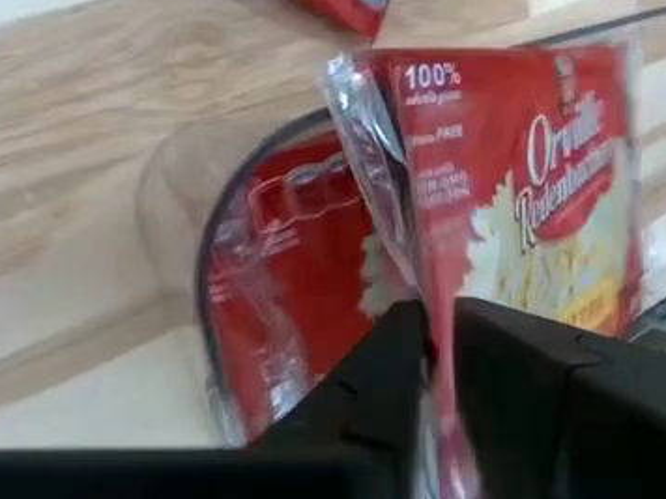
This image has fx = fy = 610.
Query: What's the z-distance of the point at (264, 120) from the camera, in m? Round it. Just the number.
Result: 0.22
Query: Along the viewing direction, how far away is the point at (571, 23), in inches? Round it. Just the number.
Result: 11
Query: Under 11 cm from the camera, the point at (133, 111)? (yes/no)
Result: no
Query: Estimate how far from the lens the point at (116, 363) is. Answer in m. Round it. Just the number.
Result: 0.21
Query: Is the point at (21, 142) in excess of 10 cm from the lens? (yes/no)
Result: yes
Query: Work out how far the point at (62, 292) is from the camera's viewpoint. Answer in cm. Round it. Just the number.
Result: 20
